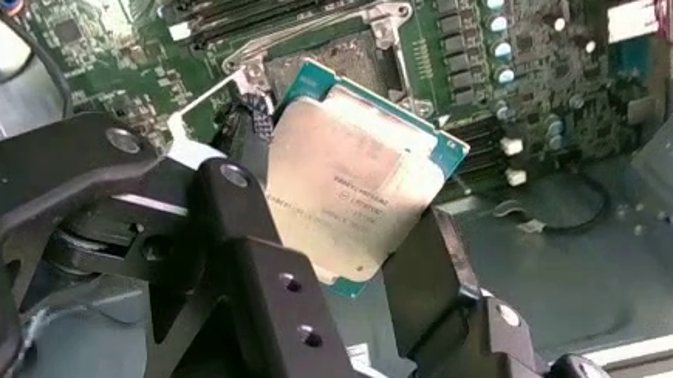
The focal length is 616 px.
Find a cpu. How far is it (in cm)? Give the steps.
Location: (352, 194)
Edge pixels: (270, 142), (415, 223)
Span in the image = √((415 − 270)² + (223 − 142)²) = 166 px
Real span ≈ 4.3 cm
Depth = focal length × real span ÷ span in the image = 616 × 4.3 ÷ 166 = 16.0 cm
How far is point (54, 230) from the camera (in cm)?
10.1
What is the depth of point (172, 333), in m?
0.105
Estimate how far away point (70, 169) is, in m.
0.094
